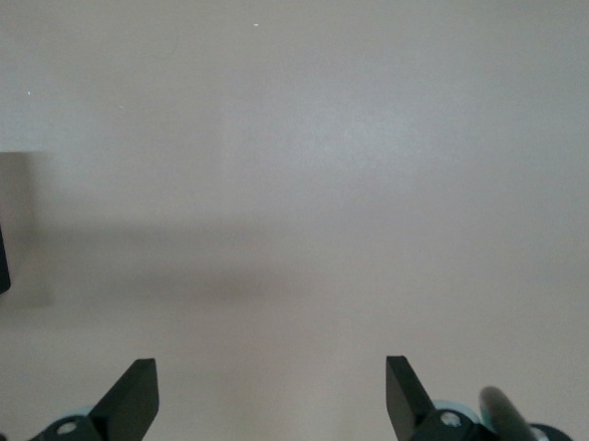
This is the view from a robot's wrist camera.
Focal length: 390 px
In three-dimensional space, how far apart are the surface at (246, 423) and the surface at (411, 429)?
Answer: Straight line: 62.9cm.
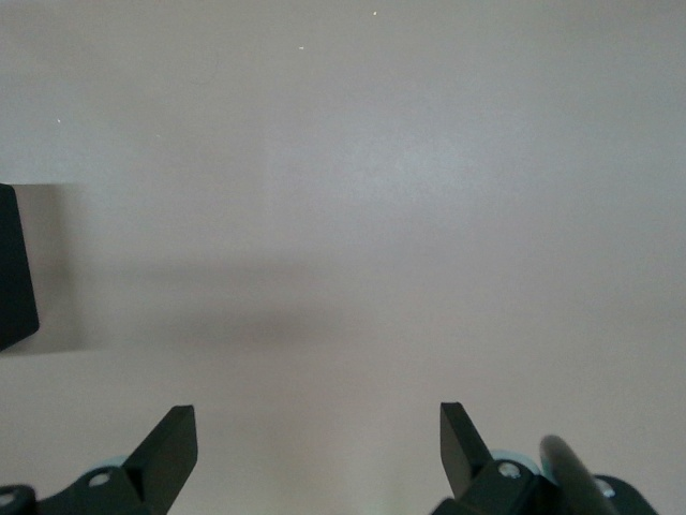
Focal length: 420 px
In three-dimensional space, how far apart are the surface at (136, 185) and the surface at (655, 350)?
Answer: Straight line: 83.8cm.
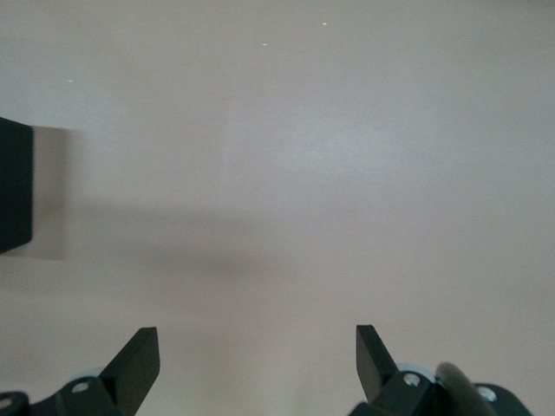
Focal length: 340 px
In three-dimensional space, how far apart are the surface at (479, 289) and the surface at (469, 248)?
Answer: Straight line: 8.7cm.
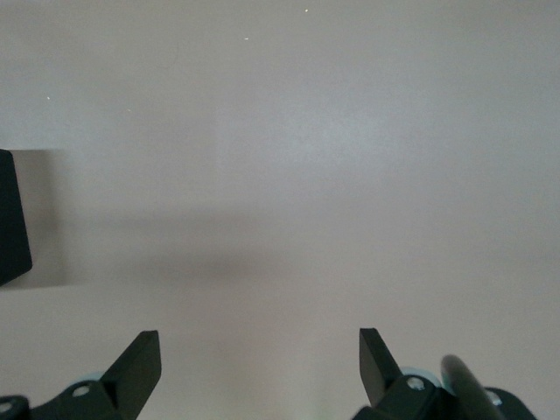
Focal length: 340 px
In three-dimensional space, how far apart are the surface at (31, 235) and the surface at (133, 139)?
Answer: Straight line: 26.3cm.
